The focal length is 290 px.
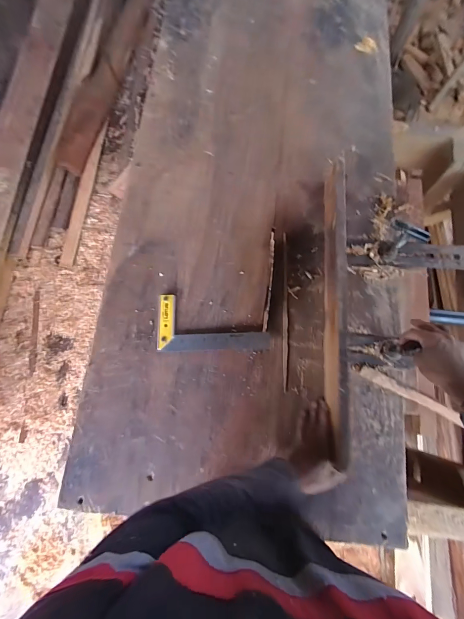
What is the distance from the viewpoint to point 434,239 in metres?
1.47

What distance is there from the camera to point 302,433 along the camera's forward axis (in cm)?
60.3

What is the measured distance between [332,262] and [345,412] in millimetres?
312

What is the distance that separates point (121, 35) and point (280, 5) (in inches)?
59.71

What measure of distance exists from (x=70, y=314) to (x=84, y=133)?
1037 millimetres

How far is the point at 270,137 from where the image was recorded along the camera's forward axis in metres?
0.82

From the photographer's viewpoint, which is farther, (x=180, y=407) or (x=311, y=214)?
(x=311, y=214)

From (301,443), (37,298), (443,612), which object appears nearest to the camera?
(301,443)

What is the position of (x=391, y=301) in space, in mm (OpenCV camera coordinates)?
(381, -19, 694)

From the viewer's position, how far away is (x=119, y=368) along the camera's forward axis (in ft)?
2.17

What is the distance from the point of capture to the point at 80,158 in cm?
169.8

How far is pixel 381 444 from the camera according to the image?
1.988 feet

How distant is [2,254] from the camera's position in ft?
4.89

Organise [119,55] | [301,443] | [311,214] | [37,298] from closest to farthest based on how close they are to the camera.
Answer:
[301,443]
[311,214]
[37,298]
[119,55]

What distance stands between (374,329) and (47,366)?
5.033ft

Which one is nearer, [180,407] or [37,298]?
[180,407]

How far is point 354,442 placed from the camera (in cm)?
61.0

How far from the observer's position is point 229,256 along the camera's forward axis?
734 mm

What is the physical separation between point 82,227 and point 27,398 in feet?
3.03

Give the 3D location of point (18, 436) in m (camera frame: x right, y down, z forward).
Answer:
(-1.025, 0.611, 1.418)

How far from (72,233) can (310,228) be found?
4.637ft

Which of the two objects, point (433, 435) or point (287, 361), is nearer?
point (287, 361)

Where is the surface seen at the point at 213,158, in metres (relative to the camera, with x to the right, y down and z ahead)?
(-0.049, -0.409, 0.808)
